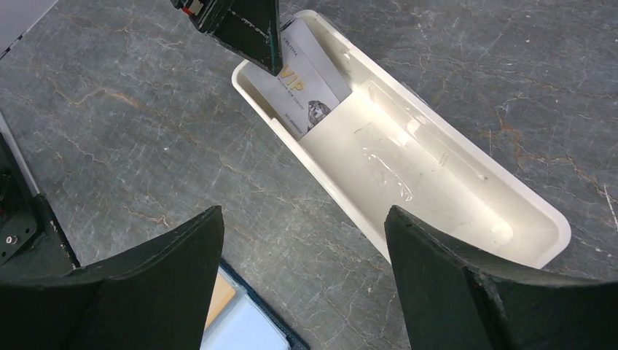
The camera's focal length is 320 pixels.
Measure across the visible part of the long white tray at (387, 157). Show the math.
Physical size: about 9.7 cm
Edge pixels: (350, 218), (436, 114)
Size in the image = sqrt((436 - 350)^2 + (218 - 114)^2) = 135 px
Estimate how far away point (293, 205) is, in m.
0.30
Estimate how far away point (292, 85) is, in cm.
28.8
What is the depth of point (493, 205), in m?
0.24
